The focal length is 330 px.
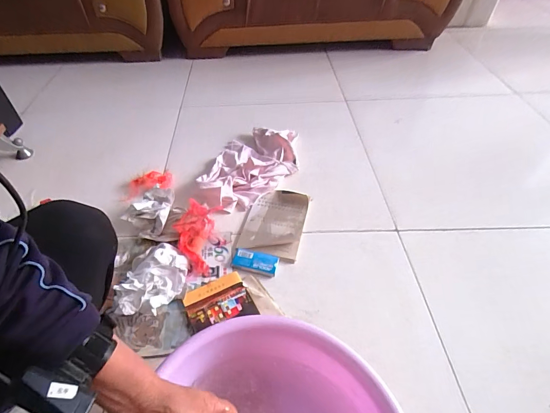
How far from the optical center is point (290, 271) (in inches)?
29.15

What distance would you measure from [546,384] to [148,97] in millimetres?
1696

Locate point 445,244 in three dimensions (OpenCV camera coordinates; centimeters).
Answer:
(38.3, 8.5, 80.8)

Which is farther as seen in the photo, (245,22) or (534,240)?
(245,22)

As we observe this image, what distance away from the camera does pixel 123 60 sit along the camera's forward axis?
1491 mm

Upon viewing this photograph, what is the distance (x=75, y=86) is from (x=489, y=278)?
6.188 feet

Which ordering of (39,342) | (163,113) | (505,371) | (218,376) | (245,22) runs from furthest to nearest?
(163,113) → (245,22) → (505,371) → (218,376) → (39,342)

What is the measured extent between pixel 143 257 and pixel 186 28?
3.759 feet

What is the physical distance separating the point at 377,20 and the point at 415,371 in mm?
1326

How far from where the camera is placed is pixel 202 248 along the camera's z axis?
77.1cm

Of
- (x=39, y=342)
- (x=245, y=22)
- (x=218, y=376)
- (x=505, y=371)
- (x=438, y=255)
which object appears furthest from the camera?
(x=245, y=22)

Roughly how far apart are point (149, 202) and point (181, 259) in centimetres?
16.0

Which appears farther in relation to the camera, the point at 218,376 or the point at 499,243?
the point at 499,243

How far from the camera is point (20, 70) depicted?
1551mm

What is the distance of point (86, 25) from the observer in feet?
4.531

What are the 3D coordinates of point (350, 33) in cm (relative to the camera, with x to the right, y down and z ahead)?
(31.1, -73.2, 144.1)

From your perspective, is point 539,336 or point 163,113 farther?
point 163,113

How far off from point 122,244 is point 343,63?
1150 mm

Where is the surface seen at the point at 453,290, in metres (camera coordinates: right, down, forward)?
(0.365, 0.174, 0.739)

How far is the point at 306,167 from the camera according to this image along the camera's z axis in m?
1.022

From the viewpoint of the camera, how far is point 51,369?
29.8cm

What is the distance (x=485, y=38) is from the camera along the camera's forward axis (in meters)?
1.525

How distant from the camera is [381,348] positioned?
0.649m
